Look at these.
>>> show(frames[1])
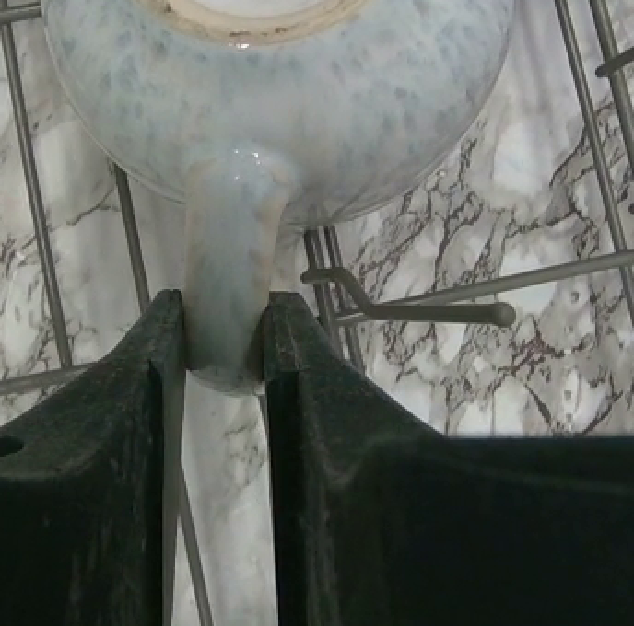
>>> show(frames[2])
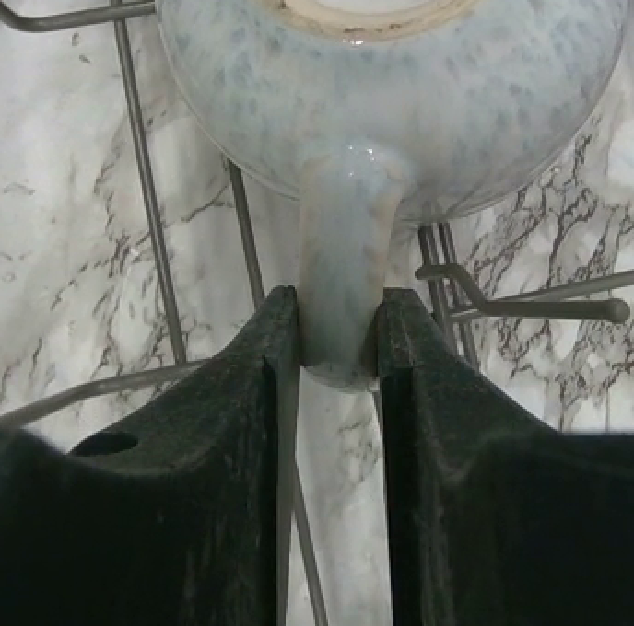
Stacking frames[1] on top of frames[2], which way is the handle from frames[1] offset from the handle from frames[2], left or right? left
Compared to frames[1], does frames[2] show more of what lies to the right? no
